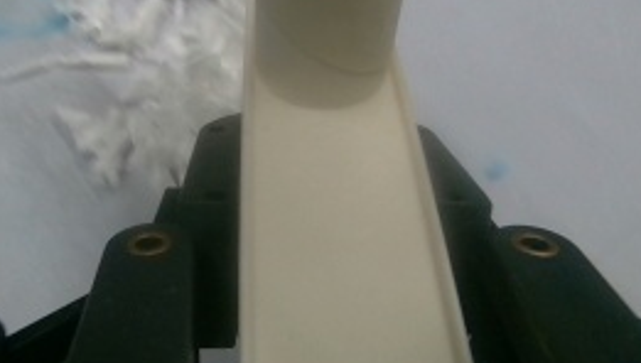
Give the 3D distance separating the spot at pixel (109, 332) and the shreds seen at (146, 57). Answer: 0.171 metres
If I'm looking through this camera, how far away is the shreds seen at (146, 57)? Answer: 0.207 metres
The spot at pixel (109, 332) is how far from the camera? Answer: 0.057 metres
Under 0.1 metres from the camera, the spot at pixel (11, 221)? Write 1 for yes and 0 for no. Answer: 0
